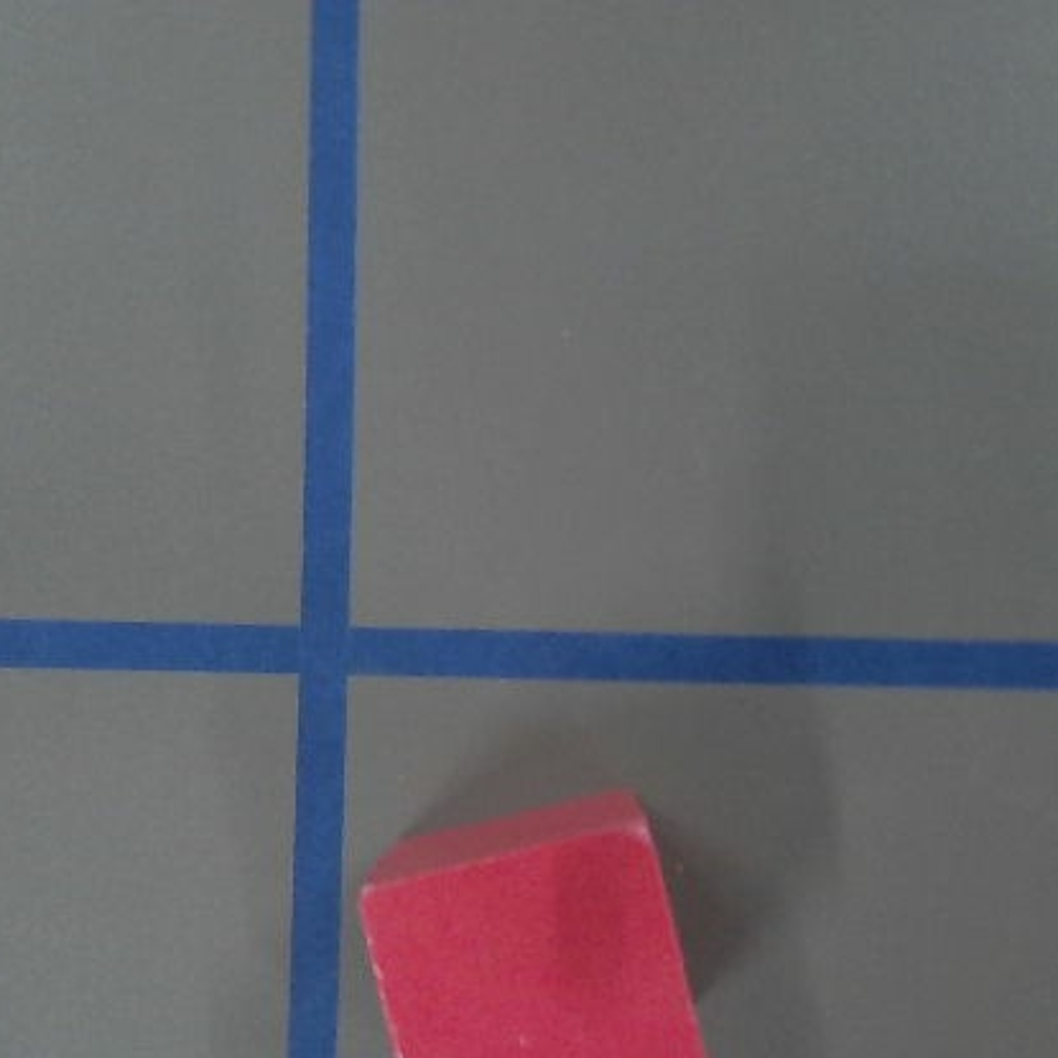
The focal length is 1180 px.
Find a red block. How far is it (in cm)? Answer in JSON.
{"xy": [521, 931], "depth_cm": 19.2}
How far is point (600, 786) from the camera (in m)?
0.24
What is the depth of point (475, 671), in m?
0.24
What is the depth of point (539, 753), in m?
0.24
